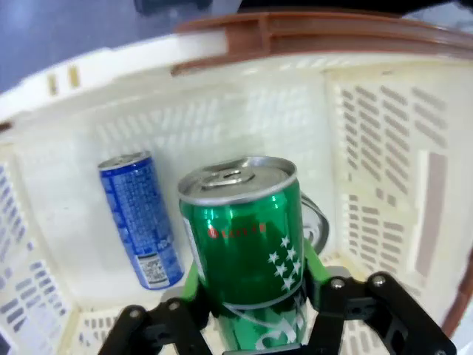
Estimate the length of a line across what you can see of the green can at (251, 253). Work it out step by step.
Physical size: about 4.7 cm
Opposite edges: (195, 262), (303, 245)
Size in the image = sqrt((303 - 195)^2 + (262 - 245)^2) = 109 px
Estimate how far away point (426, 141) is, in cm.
15.0
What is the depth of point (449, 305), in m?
0.139
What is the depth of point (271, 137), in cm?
27.1
